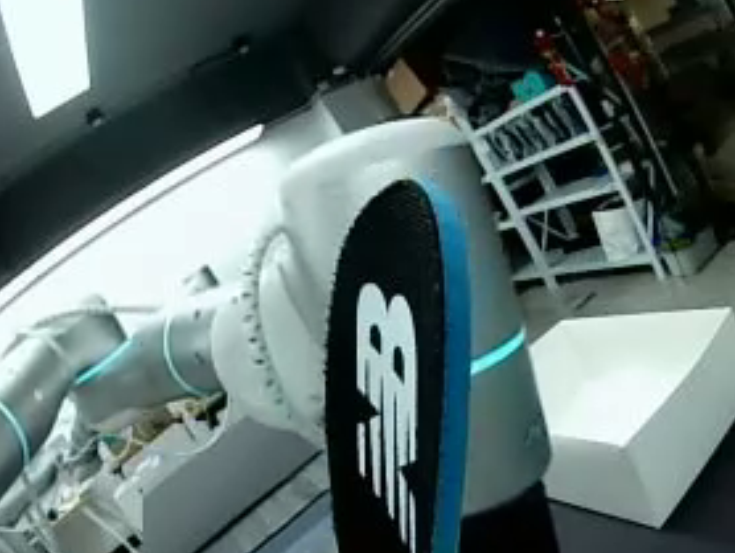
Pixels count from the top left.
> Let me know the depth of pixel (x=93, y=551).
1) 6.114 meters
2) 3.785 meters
2
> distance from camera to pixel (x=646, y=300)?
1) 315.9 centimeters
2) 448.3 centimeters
1
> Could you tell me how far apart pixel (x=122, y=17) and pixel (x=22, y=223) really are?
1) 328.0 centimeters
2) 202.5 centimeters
2
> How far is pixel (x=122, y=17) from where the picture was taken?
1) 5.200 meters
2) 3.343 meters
2
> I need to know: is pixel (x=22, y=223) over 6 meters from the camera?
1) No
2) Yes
1
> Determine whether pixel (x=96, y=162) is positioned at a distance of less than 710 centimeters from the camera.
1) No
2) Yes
2
